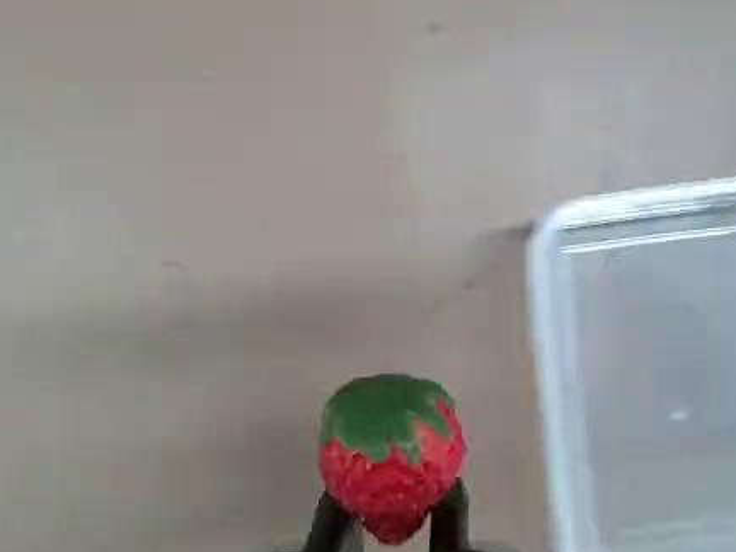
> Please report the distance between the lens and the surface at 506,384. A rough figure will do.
around 29 centimetres
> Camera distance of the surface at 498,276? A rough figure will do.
around 29 centimetres
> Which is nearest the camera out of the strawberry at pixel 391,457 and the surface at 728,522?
the strawberry at pixel 391,457
